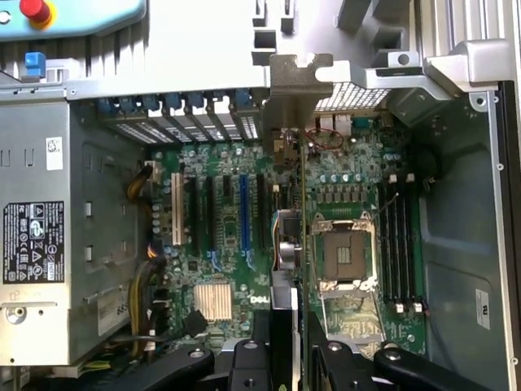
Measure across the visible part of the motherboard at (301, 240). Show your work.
Actual size ~ 30.4 cm
Edges: (164, 250), (419, 233)
Size in pixels = sqrt((419 - 164)**2 + (250 - 233)**2) = 256 px
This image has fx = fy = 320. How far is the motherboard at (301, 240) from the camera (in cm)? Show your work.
Depth = focal length * actual size / size in pixels = 320 * 30.4 / 256 = 38.0 cm
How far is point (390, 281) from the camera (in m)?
0.37
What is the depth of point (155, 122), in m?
0.31
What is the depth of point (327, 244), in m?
0.38
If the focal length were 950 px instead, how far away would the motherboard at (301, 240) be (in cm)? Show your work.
Depth = focal length * actual size / size in pixels = 950 * 30.4 / 256 = 112.8 cm
